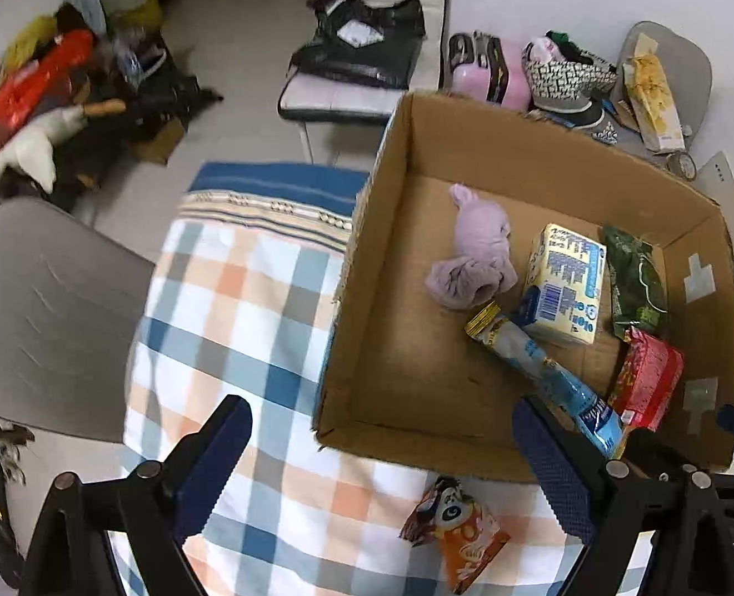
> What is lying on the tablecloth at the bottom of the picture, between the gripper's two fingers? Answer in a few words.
An orange snack packet
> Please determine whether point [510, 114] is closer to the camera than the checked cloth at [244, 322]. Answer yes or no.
Yes
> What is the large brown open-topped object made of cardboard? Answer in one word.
Box
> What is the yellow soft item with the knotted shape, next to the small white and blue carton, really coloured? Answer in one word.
Purple
